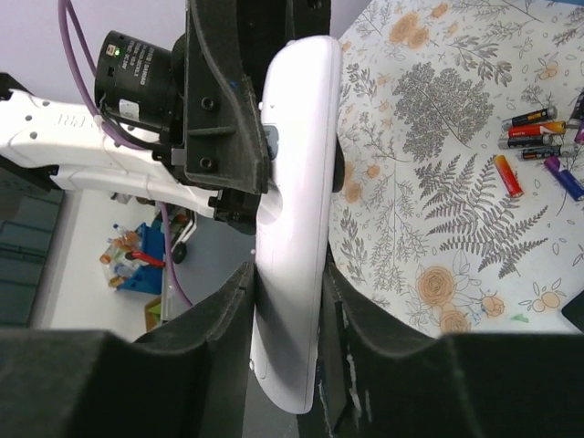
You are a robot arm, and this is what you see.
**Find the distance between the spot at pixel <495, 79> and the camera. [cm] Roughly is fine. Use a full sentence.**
The spot at pixel <495, 79> lies at roughly 37 centimetres from the camera.

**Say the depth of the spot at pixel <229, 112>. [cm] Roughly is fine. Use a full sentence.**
The depth of the spot at pixel <229, 112> is 16 centimetres.

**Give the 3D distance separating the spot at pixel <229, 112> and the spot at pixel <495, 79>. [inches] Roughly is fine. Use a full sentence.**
distance from the spot at pixel <229, 112> to the spot at pixel <495, 79> is roughly 13 inches

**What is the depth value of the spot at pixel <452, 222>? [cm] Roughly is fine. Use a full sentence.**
The estimated depth of the spot at pixel <452, 222> from the camera is 36 centimetres.

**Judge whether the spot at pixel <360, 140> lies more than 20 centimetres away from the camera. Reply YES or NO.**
YES

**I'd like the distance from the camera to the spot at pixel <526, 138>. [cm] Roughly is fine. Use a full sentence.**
Along the camera's viewing axis, the spot at pixel <526, 138> is 32 centimetres out.

